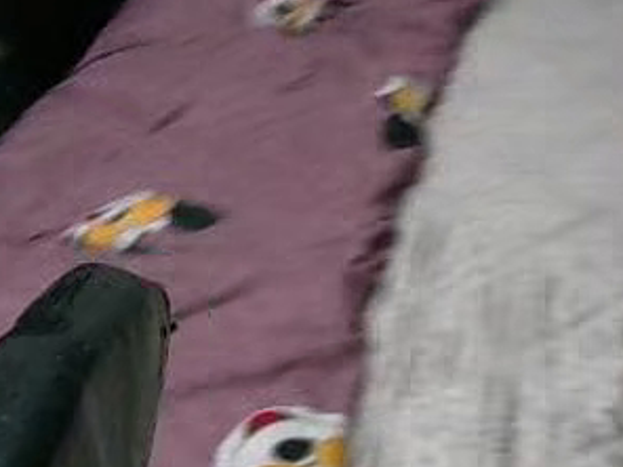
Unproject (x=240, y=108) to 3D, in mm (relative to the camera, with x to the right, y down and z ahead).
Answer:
(-74, -133, 918)

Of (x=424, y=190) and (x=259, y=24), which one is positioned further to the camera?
(x=259, y=24)

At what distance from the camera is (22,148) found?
93.0 cm

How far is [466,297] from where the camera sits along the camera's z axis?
0.65m

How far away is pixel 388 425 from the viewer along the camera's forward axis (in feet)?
1.80

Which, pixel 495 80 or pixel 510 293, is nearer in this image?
pixel 510 293

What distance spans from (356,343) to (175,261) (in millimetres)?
181

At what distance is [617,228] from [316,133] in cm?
30.3

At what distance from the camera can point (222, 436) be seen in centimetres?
53.2

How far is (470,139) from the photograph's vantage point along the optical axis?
853 millimetres

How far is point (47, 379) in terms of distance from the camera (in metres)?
0.07

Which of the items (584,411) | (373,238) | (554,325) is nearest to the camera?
(584,411)

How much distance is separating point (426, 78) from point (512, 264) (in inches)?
12.40

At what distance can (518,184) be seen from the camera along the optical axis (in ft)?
2.54

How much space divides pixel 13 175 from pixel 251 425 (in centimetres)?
47.3

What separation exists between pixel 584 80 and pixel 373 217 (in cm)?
36.0

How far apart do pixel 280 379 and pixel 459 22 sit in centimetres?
64.8

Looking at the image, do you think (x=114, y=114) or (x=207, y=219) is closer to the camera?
(x=207, y=219)

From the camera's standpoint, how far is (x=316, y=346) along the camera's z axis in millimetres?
586

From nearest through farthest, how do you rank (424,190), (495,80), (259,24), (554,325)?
(554,325) → (424,190) → (495,80) → (259,24)

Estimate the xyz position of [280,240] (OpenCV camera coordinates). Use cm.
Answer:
(-2.4, 0.6, 70.0)

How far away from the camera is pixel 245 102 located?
0.93 m

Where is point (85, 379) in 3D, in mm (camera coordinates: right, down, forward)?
(-19, 12, 73)
